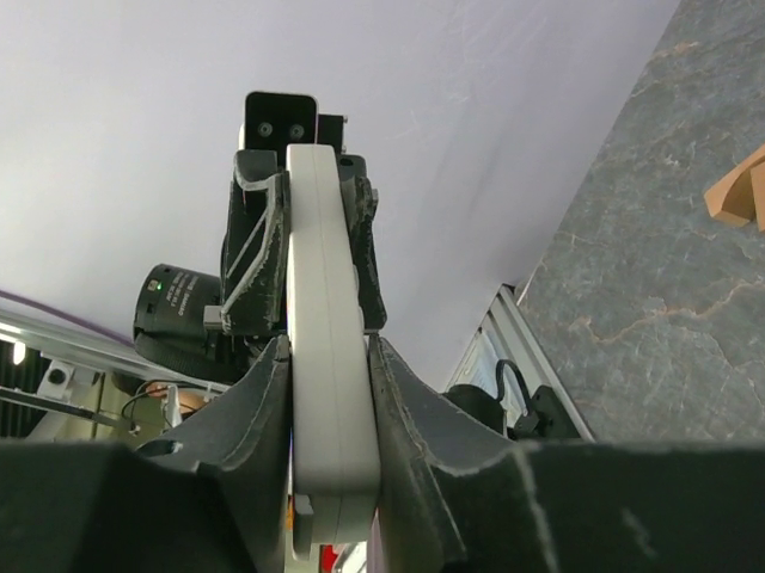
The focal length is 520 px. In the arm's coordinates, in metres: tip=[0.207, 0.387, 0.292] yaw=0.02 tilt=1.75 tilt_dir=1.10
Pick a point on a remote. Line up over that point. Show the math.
Remote: at (322, 334)
Going straight down, the gripper lands: right of the image
Gap right in the image ≈ 0.010 m (measured parallel to the ground, though from here the point appears left of the landing spot)
Gap up in the image ≈ -0.013 m
Image right, in the arm's axes = (cos(yaw), sin(yaw)) = (cos(0.02), sin(0.02)) = (1.000, 0.020)
Image up, in the arm's axes = (-sin(yaw), cos(yaw)) = (-0.020, 1.000)
Move = gap right × image right + gap up × image up = 0.010 × (1.000, 0.020) + (-0.013) × (-0.020, 1.000) = (0.010, -0.013) m
Goal = tip + move = (0.207, 0.387) + (0.010, -0.013) = (0.217, 0.374) m
Length of the move = √(0.010² + (-0.013)²) = 0.016 m
Lined up to begin with (within 0.02 m)? 0.016 < 0.02, so yes
